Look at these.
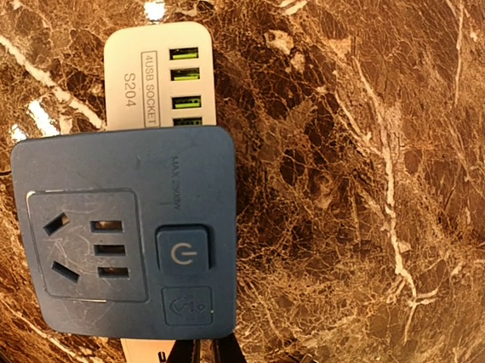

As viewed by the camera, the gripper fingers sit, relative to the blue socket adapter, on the right.
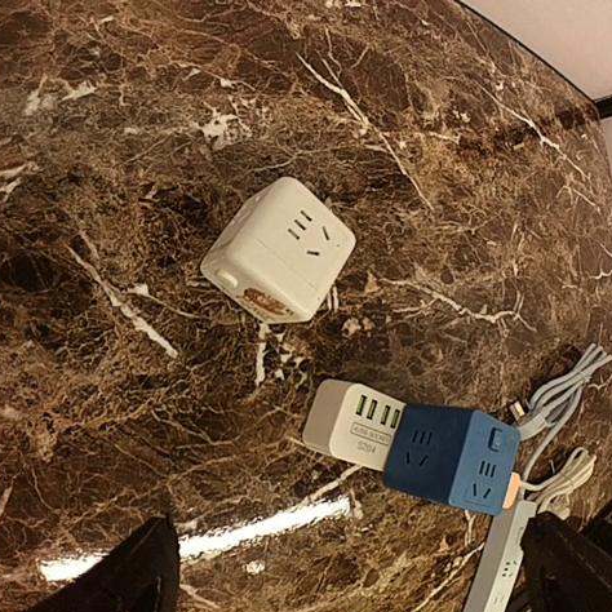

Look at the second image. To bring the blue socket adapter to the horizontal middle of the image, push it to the left.
